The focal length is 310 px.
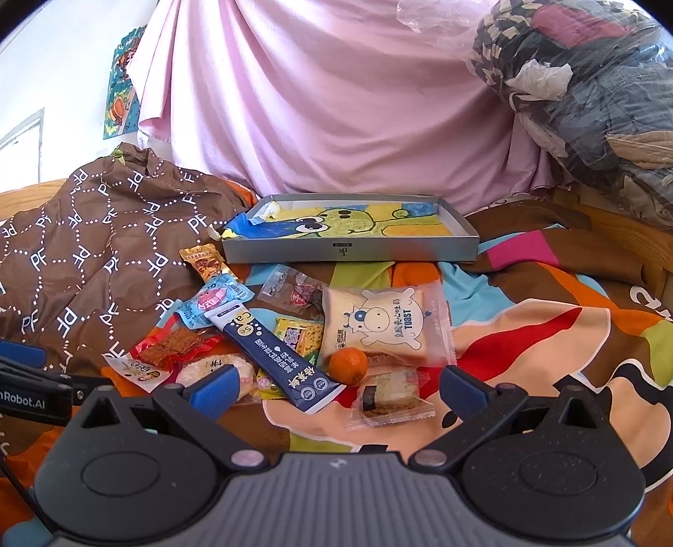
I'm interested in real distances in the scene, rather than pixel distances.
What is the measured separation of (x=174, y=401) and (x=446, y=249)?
364mm

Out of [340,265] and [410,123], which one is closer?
[340,265]

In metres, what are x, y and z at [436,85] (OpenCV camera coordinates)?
(0.204, -0.439, 0.533)

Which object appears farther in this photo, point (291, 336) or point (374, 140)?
point (374, 140)

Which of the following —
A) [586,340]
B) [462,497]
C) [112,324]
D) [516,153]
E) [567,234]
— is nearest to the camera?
[462,497]

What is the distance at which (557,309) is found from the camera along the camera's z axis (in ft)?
0.826

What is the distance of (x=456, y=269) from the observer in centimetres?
38.3

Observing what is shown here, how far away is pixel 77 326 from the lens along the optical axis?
26.6cm

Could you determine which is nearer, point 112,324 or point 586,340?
point 586,340

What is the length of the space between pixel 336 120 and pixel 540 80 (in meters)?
0.397

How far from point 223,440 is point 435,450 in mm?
47

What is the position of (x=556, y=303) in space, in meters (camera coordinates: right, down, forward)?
(0.216, 0.010, 0.259)

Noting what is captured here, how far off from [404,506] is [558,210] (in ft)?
1.700

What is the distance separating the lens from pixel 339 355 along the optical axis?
0.274m

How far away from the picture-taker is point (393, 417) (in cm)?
21.3

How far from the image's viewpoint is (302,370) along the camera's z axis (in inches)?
10.66

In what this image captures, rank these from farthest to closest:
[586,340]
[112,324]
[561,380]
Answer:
[112,324]
[586,340]
[561,380]

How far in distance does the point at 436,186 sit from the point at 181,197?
46.5 centimetres

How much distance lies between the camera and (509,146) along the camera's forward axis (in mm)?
552

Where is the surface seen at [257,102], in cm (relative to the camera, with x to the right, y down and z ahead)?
(-17.6, -40.4, 56.1)

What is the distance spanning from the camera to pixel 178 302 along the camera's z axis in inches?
13.83

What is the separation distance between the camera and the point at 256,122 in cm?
57.6

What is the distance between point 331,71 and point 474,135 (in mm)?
328
